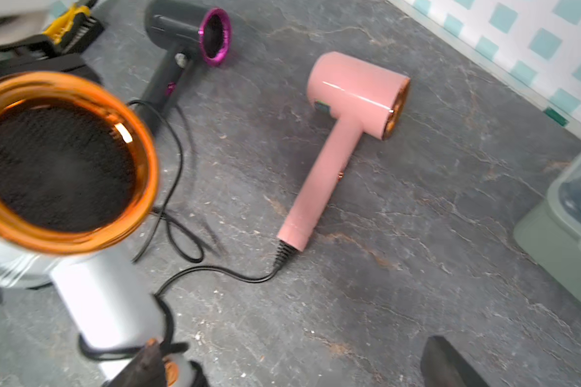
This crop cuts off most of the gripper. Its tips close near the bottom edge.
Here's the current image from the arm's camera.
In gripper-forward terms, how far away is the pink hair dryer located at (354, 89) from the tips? About 33 cm
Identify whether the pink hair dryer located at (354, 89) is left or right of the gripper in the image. Right
